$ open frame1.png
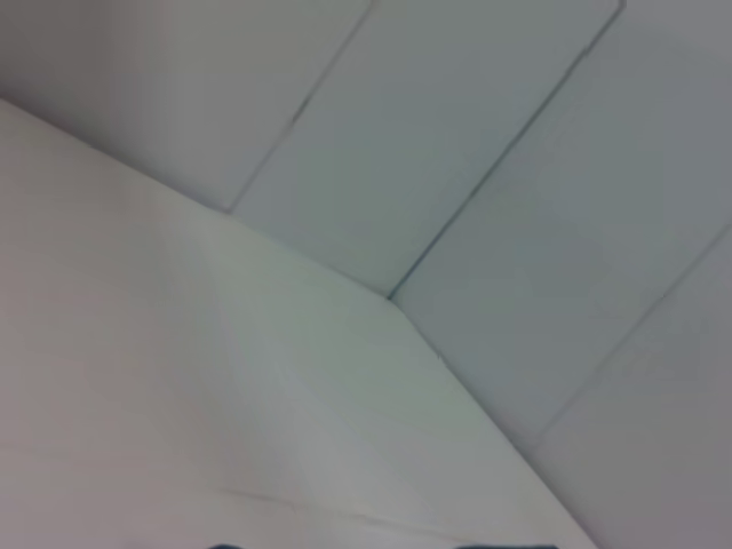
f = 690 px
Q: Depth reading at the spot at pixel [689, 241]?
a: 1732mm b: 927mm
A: b
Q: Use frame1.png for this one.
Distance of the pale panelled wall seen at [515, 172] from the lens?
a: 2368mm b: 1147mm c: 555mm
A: b
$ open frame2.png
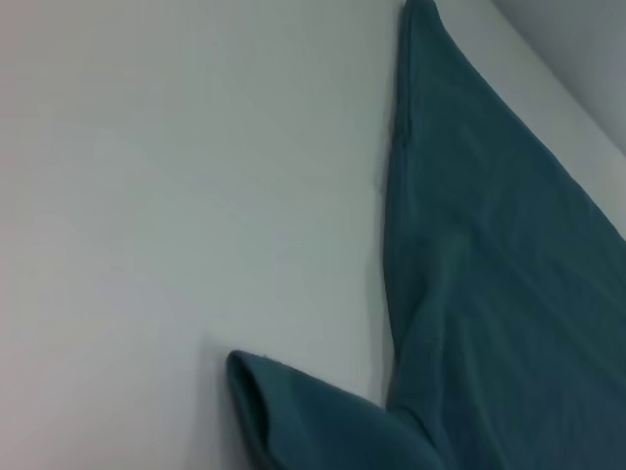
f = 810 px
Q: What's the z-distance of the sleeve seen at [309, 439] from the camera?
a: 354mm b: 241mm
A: b
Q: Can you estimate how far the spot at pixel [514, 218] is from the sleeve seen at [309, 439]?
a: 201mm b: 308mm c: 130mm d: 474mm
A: b
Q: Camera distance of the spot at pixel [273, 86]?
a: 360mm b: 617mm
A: a
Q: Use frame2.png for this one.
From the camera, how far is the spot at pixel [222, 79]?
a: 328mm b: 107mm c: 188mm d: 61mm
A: a
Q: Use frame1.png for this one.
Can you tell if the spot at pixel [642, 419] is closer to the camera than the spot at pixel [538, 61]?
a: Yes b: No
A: a
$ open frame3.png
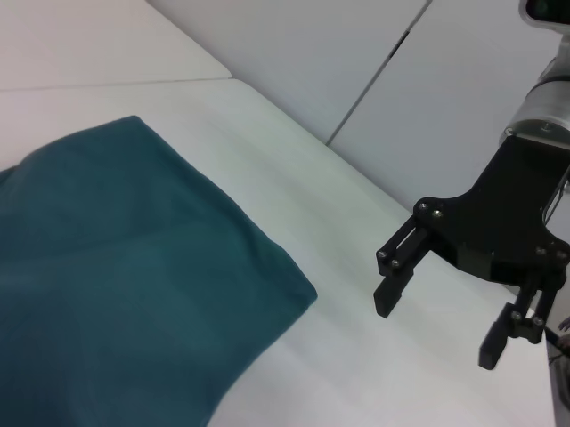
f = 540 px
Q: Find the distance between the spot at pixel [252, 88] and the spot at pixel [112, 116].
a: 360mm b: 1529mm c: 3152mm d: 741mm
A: a
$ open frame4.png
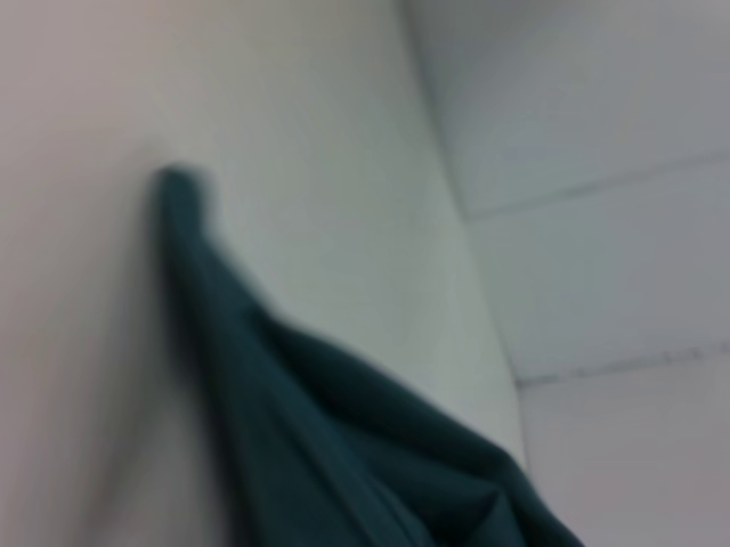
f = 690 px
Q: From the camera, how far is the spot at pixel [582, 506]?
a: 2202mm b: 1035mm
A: b
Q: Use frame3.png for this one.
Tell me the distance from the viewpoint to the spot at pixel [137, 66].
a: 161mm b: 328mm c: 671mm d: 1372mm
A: c
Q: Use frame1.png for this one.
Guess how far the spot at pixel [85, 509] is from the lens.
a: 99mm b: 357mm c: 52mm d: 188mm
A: b
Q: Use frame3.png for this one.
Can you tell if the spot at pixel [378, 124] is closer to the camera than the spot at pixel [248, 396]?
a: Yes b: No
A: b
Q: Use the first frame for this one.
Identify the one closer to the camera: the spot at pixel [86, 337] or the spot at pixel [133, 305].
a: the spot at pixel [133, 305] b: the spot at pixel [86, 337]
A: b
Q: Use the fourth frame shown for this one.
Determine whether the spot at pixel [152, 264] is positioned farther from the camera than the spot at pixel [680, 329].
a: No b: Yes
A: a
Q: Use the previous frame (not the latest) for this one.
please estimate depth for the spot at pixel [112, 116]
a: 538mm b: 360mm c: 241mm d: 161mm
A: a
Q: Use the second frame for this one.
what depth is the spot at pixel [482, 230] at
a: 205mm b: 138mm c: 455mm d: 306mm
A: c
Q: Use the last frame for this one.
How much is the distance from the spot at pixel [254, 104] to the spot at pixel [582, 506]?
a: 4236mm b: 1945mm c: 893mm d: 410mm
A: c
